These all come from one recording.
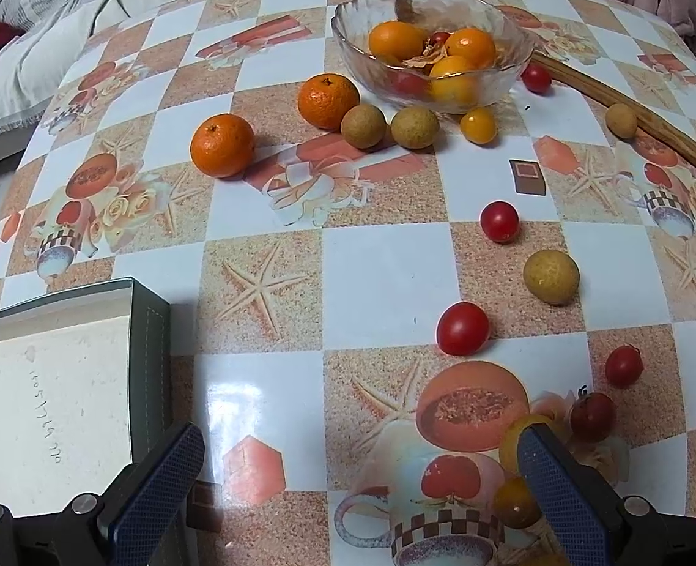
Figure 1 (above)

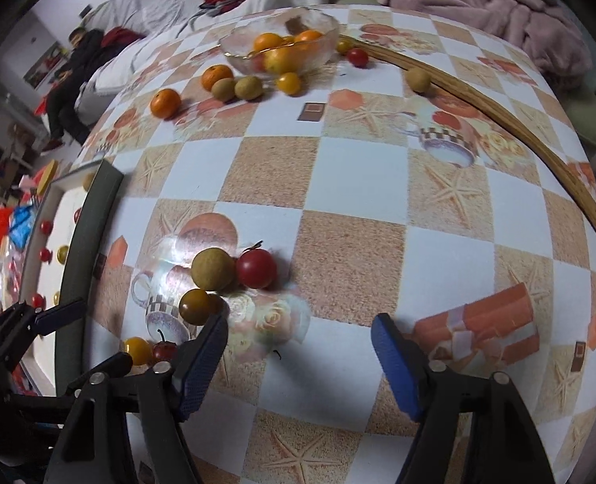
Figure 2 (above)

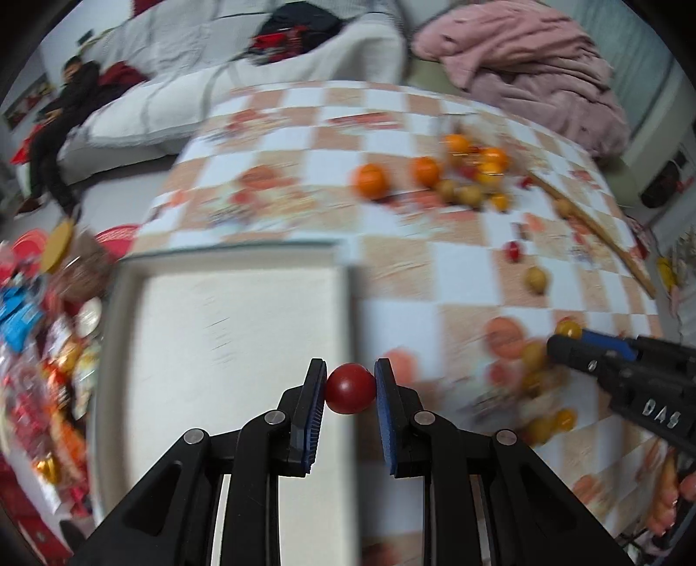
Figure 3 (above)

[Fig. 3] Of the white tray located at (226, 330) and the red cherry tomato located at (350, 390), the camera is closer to the red cherry tomato.
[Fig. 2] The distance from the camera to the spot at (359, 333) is 0.13 metres.
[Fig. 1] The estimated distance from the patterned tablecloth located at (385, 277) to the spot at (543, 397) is 0.10 metres.
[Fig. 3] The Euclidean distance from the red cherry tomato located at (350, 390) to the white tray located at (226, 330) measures 0.13 metres.
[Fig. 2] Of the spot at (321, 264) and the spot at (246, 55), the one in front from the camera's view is the spot at (321, 264).
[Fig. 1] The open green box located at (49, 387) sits 0.17 metres from the camera.
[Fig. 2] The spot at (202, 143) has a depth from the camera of 0.20 metres.
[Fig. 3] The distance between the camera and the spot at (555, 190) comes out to 0.28 metres.
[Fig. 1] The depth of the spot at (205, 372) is 0.17 metres.
